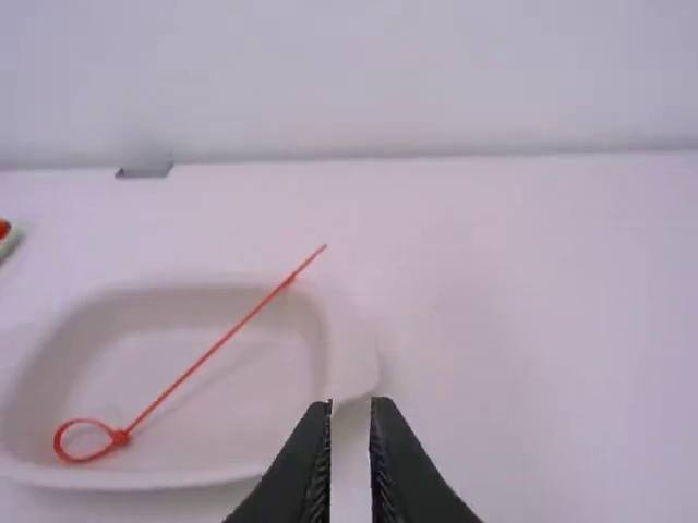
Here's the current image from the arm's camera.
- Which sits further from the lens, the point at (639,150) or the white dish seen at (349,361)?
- the point at (639,150)
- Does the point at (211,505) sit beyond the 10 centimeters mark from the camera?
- yes
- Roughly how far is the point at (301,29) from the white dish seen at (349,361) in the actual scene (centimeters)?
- about 38.5 centimeters
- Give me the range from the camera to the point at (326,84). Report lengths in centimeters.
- about 50.2 centimeters
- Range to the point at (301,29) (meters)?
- about 0.465 meters
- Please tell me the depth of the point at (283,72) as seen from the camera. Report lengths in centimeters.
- about 49.2 centimeters
